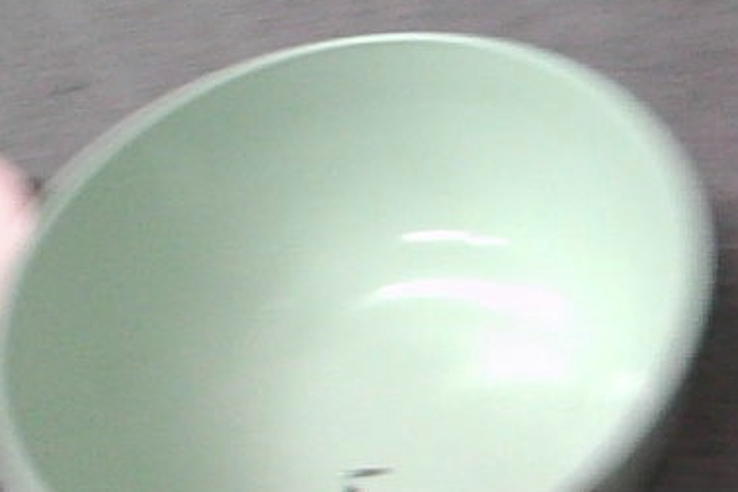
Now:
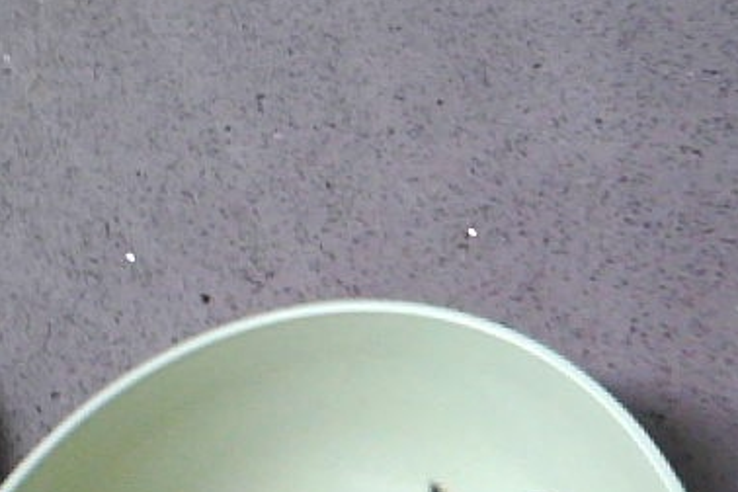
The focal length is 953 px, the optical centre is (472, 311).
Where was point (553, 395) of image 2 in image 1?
[536, 91]
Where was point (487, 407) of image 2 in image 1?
[482, 128]
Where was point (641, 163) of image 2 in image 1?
[627, 29]
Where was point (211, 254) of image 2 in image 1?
hidden
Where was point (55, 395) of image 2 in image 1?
hidden
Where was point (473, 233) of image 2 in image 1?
hidden
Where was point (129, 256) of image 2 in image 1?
hidden
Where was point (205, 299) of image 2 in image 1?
hidden
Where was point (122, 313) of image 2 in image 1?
hidden
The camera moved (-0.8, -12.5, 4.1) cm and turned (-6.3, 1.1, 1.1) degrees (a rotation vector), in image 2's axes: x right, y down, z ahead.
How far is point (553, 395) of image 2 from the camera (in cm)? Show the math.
In image 1: (536, 91)
Lens distortion: small
Without the rotation = (536, 91) rotated by (6.3, -1.1, -1.1) degrees = (514, -23)
Shift in y = -23 - 395 = -418 px
Pixels from centre = -23 - 311 = -334 px
Depth = (focal length * move down - pixels from centre * move ahead) / shift = (953 * (-12.5) - (-334) * 4.1) / (-418) = (-11912.5 - (-1369.4)) / (-418) = -10543.1 / (-418) = 25.2 cm
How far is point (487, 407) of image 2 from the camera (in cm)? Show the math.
In image 1: (482, 128)
Lens distortion: small
Without the rotation = (482, 128) rotated by (6.3, -1.1, -1.1) degrees = (459, 17)
Shift in y = 17 - 407 = -390 px
Pixels from centre = 17 - 311 = -294 px
Depth = (focal length * move down - pixels from centre * move ahead) / shift = (953 * (-12.5) - (-294) * 4.1) / (-390) = (-11912.5 - (-1205.4)) / (-390) = -10707.1 / (-390) = 27.5 cm
